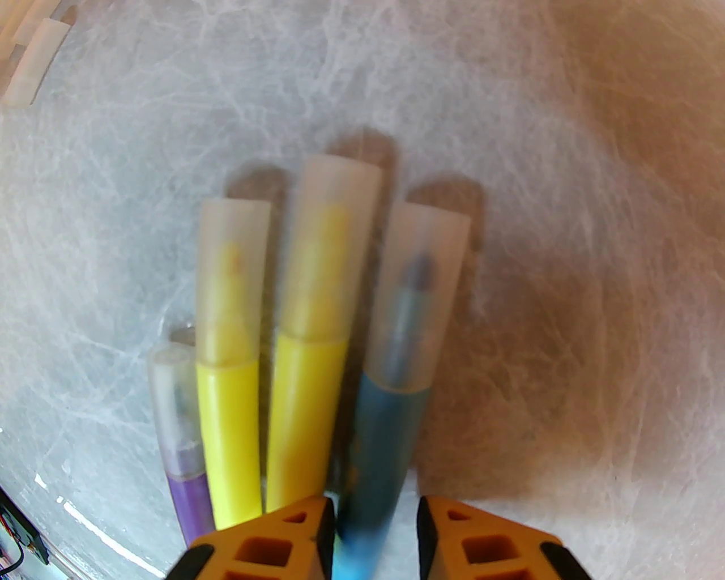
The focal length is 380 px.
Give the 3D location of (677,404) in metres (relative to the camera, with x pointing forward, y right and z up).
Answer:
(0.081, 0.093, -0.027)

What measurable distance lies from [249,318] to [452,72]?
0.230 ft

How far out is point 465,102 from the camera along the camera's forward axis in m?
0.070

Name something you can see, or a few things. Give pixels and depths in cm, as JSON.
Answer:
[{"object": "table", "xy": [566, 170], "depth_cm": 7.1}, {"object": "blue pen", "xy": [385, 431], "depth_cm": 7.8}]

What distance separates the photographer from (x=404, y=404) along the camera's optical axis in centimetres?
7.7

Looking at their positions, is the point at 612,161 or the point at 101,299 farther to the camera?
the point at 101,299

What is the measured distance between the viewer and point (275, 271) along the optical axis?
0.084 meters

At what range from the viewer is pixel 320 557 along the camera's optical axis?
0.074m

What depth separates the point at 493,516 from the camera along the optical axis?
2.91 inches

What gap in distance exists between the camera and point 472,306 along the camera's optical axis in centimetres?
8.1

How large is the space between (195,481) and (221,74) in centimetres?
10.7

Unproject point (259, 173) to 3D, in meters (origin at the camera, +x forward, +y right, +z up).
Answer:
(0.079, -0.024, 0.031)

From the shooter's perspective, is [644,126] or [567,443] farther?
[567,443]

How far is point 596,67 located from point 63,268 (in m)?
0.163

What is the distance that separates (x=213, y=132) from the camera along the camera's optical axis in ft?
0.252

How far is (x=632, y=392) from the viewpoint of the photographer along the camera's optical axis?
0.082 m

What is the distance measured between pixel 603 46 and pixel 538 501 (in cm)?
12.6
